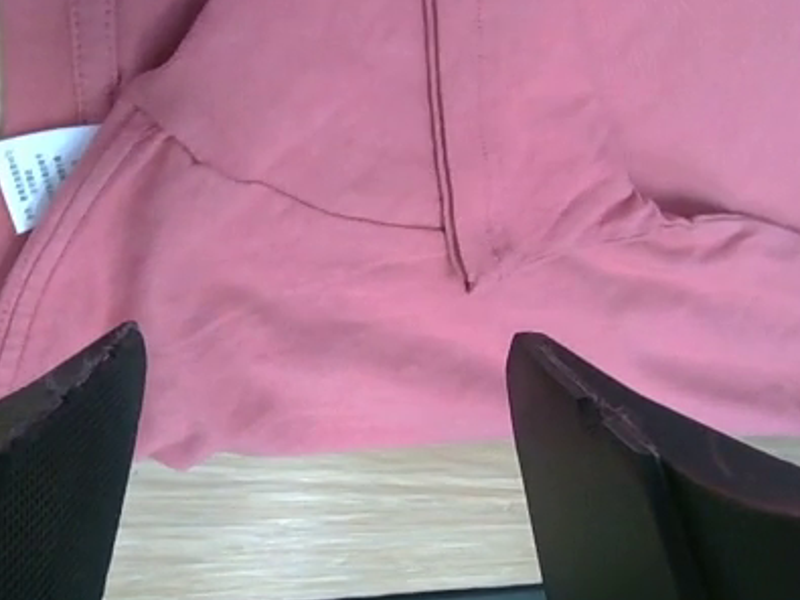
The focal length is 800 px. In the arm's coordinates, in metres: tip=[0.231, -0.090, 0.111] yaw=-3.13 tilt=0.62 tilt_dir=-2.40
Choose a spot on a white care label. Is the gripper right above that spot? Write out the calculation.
White care label: pixel (35, 161)
Going straight down, the gripper lands at: (167, 164)
Error right in the image ≈ -0.036 m
Error up in the image ≈ 0.008 m
Image right, in the arm's axes = (cos(yaw), sin(yaw)) = (cos(-3.13), sin(-3.13)) = (-1.000, -0.012)
Image up, in the arm's axes = (-sin(yaw), cos(yaw)) = (0.012, -1.000)
Move = error right × image right + error up × image up = -0.036 × (-1.000, -0.012) + 0.008 × (0.012, -1.000) = (0.036, -0.008) m
New position = tip + move = (0.231, -0.090) + (0.036, -0.008) = (0.267, -0.098) m
Distance to move = √(0.036² + (-0.008)²) = 0.037 m
Lined up (within 0.02 m)? 0.037 ≥ 0.02, so no
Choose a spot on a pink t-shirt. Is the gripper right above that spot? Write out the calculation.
Pink t-shirt: pixel (454, 53)
Going straight down, the gripper lands at: (167, 164)
Error right in the image ≈ 0.096 m
Error up in the image ≈ 0.021 m
Image right, in the arm's axes = (cos(yaw), sin(yaw)) = (cos(-3.13), sin(-3.13)) = (-1.000, -0.012)
Image up, in the arm's axes = (-sin(yaw), cos(yaw)) = (0.012, -1.000)
Move = error right × image right + error up × image up = 0.096 × (-1.000, -0.012) + 0.021 × (0.012, -1.000) = (-0.096, -0.022) m
New position = tip + move = (0.231, -0.090) + (-0.096, -0.022) = (0.135, -0.112) m
Distance to move = √((-0.096)² + (-0.022)²) = 0.098 m
Lined up (within 0.02 m)? 0.098 ≥ 0.02, so no
